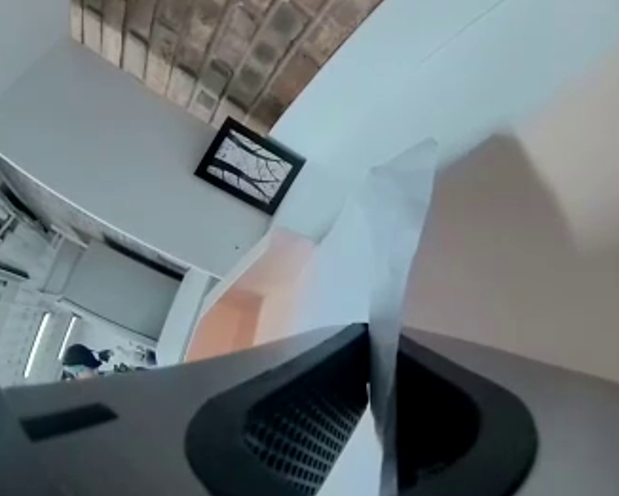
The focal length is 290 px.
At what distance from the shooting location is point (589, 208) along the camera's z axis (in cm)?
8.4

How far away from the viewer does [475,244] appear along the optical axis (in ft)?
0.441

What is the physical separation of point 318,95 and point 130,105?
33.6 cm

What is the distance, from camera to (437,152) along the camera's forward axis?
186mm

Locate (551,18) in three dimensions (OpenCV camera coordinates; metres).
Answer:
(0.170, -0.162, 0.116)

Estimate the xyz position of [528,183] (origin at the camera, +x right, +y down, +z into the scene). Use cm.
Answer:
(10.9, -2.9, 11.4)

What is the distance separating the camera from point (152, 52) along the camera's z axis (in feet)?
1.512

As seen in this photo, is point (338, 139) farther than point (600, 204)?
Yes

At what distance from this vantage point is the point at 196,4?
0.350 metres

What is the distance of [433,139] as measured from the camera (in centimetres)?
19.8

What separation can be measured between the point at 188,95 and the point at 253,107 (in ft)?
0.507

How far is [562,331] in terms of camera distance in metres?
0.084

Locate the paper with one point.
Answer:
[388, 251]

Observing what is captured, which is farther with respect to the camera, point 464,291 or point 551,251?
point 464,291

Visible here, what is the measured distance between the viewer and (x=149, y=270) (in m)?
2.330

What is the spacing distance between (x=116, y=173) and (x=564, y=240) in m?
0.533

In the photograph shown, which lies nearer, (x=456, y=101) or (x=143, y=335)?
(x=456, y=101)

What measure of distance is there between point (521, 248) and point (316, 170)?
1.159 feet
